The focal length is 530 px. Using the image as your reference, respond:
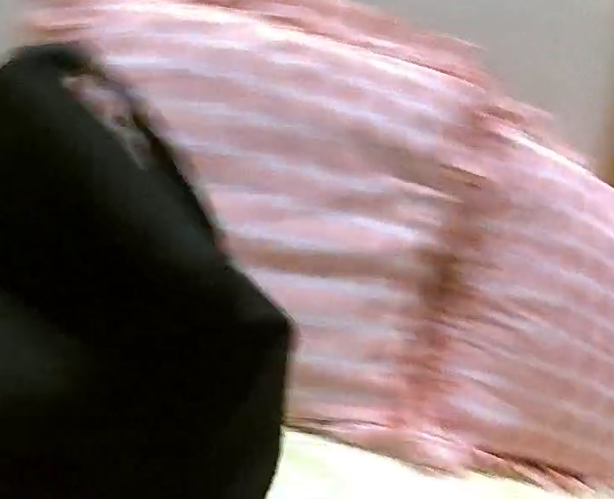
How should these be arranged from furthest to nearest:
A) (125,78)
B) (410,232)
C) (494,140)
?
1. (494,140)
2. (410,232)
3. (125,78)

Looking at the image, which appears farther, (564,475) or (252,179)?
(564,475)

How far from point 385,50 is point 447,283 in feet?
0.931

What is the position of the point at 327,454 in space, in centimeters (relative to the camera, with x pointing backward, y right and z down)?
(-47.1, 2.4, 19.0)

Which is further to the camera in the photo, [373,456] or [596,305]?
[596,305]

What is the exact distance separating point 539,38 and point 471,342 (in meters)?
0.414

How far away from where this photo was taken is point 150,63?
1.530 feet

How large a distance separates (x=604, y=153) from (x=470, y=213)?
29.0cm

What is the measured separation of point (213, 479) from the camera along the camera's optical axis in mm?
77

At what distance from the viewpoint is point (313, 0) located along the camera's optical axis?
1.818 feet

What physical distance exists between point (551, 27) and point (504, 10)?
0.266 ft

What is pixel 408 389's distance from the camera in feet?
1.791

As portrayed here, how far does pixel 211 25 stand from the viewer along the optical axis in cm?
48.9

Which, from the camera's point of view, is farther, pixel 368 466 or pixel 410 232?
pixel 410 232

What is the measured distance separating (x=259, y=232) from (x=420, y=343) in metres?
0.223

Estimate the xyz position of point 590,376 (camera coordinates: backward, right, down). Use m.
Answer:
(-0.550, 0.343, 0.129)

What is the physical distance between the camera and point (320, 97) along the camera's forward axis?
505 millimetres

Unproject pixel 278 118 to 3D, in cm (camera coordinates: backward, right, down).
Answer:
(-49.2, -2.3, -12.4)

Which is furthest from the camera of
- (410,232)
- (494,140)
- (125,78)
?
(494,140)

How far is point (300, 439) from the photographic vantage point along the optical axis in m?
0.480

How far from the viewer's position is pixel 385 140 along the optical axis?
0.524 m

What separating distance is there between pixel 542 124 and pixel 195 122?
44.5 centimetres

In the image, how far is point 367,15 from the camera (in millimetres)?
577
